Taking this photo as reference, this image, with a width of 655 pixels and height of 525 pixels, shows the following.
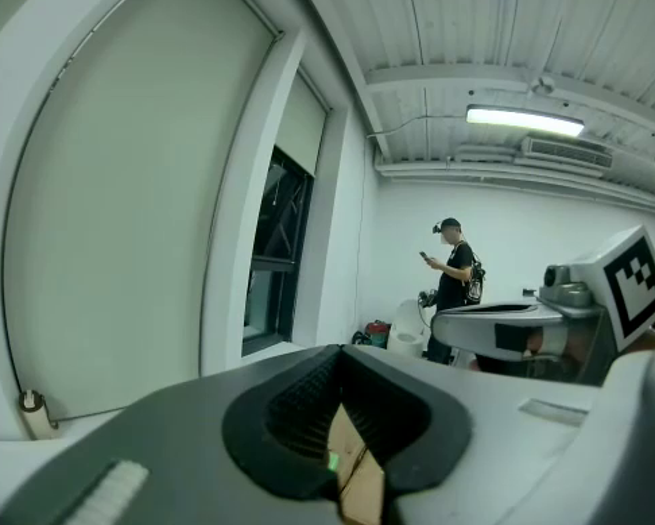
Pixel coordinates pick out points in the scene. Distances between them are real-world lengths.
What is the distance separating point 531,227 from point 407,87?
2.476m

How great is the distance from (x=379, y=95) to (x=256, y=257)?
2.002m

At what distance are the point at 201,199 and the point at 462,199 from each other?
9.896 ft

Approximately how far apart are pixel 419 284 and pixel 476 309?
2748mm

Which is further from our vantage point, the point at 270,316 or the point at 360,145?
the point at 360,145

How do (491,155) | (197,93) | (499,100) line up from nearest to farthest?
(197,93)
(499,100)
(491,155)

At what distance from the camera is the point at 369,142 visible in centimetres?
227.3

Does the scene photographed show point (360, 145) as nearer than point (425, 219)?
Yes

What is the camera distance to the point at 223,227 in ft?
2.852

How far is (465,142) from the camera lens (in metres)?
2.026

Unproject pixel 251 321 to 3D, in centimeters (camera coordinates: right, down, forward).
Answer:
(-61.5, 48.0, 158.1)

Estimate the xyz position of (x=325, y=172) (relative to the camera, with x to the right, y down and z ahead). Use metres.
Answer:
(-0.025, -0.772, 1.641)

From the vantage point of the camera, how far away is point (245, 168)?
2.778ft

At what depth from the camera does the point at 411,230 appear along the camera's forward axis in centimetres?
270.9

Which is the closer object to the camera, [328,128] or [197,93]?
[197,93]

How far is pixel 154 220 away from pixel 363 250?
209.4 centimetres

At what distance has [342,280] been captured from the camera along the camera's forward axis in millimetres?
1959

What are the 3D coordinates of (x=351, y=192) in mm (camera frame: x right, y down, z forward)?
(223, -678, 1880)

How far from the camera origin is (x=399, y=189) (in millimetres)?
2804

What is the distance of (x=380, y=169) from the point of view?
2536 mm

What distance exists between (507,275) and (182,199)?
3.349 m

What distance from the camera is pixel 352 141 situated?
178.5 cm

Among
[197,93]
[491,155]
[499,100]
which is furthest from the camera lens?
[491,155]
